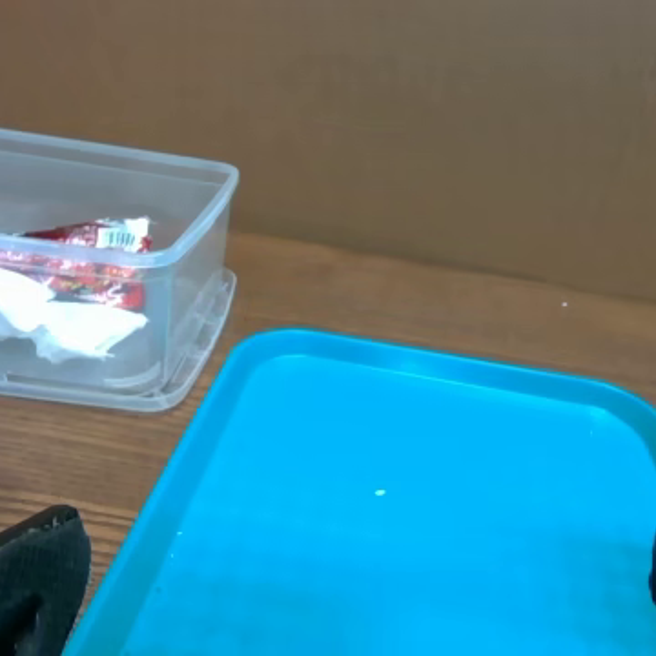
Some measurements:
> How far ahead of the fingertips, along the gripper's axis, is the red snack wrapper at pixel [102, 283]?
22.8 centimeters
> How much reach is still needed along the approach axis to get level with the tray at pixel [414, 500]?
18.1 centimeters
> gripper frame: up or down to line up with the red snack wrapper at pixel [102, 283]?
down
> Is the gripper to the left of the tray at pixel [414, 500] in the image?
yes
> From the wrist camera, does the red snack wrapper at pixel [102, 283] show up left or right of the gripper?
left
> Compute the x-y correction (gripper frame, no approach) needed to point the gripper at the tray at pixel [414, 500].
right: 2.2 centimeters, down: 15.6 centimeters
